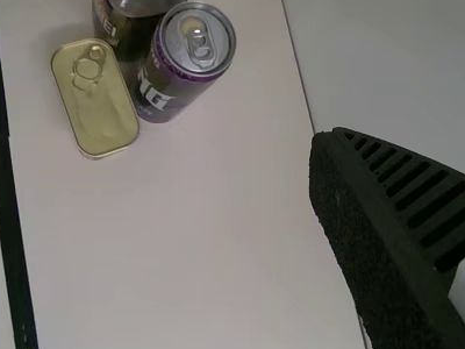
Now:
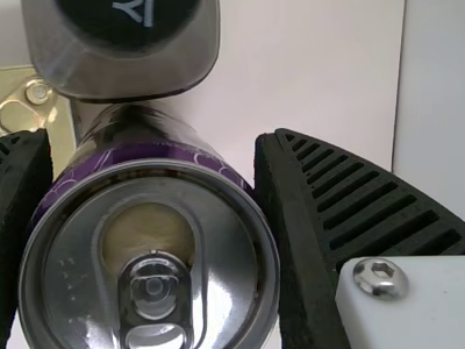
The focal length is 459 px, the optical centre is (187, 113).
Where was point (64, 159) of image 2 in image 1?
[116, 84]
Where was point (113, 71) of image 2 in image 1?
out of view
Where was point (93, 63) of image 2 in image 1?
out of view
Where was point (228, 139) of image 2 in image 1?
hidden
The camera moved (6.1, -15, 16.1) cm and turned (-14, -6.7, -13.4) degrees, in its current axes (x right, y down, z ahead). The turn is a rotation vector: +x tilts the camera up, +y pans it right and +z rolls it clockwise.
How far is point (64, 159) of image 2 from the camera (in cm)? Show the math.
In image 1: (116, 84)
Lens distortion: small
Without the rotation = (116, 84) rotated by (14, 6.7, 13.4) degrees = (190, -41)
Disparity in y = -41 - 159 = -200 px
Pixels from centre = -41 - 113 = -154 px
Depth = (focal length * move down - pixels from centre * move ahead) / disparity = (459 * (-15) - (-154) * 16.1) / (-200) = (-6885 - (-2479.4)) / (-200) = -4405.6 / (-200) = 22.0 cm
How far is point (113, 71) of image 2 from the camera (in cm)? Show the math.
In image 1: out of view, so can't triangulate
Depth by eye ~ 13.9 cm
